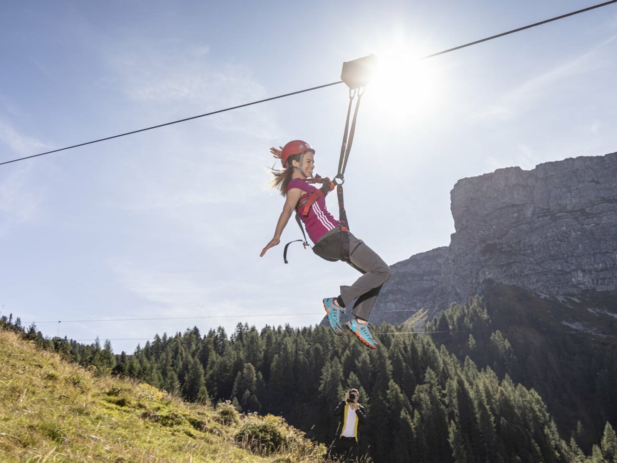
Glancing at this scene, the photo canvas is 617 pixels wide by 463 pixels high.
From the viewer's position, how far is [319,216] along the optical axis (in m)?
5.71

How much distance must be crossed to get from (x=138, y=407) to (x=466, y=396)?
239ft

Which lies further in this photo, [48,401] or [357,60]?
[48,401]

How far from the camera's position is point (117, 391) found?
12.5 meters

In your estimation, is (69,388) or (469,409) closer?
(69,388)

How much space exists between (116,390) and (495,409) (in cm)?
7774

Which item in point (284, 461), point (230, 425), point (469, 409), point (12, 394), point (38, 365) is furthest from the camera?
point (469, 409)

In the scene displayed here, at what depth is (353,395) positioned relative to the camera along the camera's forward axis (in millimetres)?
10706

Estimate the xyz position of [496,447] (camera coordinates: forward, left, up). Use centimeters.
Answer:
(6697, -2840, -3235)

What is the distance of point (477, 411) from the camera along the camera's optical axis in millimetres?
71186

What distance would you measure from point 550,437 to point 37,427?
8721 centimetres

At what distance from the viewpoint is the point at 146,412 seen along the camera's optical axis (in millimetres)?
11612

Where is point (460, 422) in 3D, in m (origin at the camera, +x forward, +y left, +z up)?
(71.73, -24.45, -30.56)

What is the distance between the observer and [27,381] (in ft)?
30.9

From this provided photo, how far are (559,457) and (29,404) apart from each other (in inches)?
3411

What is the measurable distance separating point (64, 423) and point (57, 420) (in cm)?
13

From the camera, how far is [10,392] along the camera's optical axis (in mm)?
8361

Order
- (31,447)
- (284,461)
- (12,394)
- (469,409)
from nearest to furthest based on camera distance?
(31,447), (12,394), (284,461), (469,409)

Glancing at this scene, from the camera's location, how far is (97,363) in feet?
145

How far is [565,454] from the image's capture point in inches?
2932

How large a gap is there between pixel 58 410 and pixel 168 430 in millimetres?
3047

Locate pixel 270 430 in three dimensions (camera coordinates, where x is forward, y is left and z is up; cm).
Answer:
(1323, 106, -571)

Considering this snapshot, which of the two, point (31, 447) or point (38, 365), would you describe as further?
point (38, 365)
